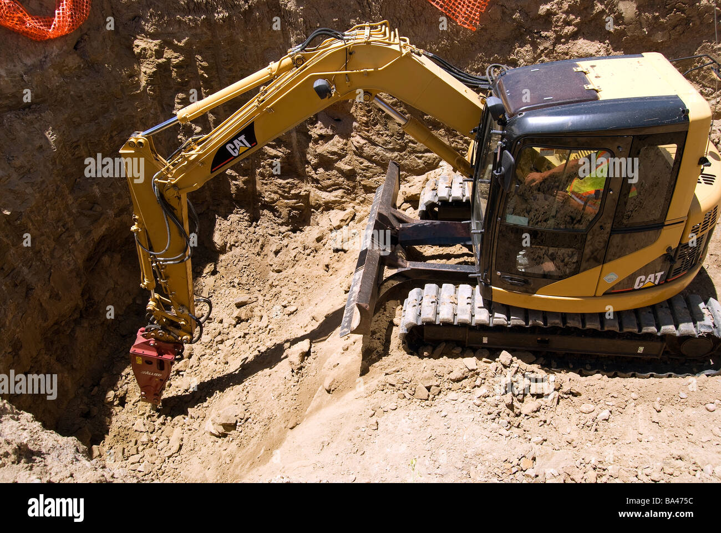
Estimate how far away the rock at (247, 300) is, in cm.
721.5
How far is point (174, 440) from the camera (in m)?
5.73
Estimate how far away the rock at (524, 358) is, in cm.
535.5
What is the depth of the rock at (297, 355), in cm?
600.0
